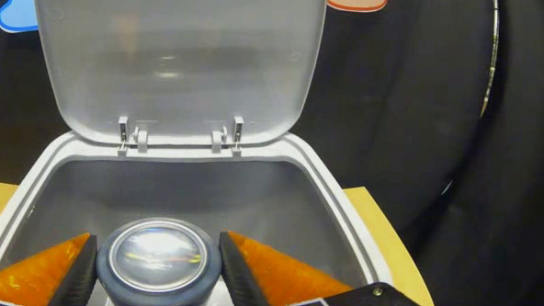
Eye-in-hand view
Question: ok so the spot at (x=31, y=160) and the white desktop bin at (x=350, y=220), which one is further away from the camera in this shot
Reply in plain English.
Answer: The more distant is the spot at (x=31, y=160).

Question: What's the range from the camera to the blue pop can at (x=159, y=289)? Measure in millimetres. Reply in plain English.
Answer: Maybe 103 millimetres.

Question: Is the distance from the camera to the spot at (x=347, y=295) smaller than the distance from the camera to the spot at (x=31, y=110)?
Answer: Yep

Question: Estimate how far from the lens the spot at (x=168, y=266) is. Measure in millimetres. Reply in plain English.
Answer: The spot at (x=168, y=266) sits about 112 millimetres away.

